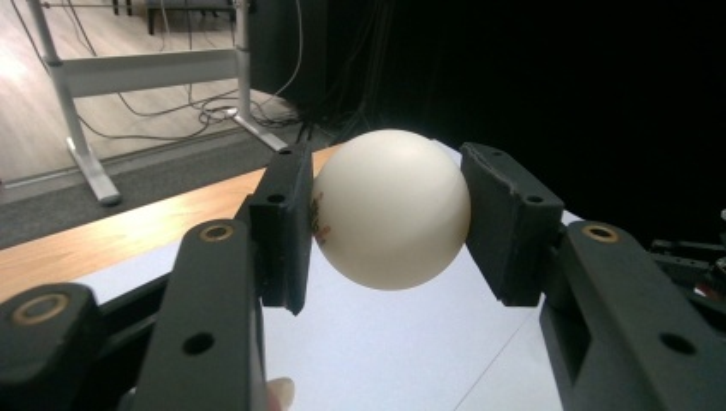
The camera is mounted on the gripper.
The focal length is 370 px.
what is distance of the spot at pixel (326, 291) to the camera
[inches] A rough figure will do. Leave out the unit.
14

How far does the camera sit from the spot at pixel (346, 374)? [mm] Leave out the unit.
303

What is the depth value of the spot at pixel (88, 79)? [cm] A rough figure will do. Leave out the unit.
145

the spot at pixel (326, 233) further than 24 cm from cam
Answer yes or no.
No

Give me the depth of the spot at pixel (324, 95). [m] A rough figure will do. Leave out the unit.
1.95

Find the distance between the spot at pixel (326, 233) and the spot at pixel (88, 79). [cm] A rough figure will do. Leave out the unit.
179

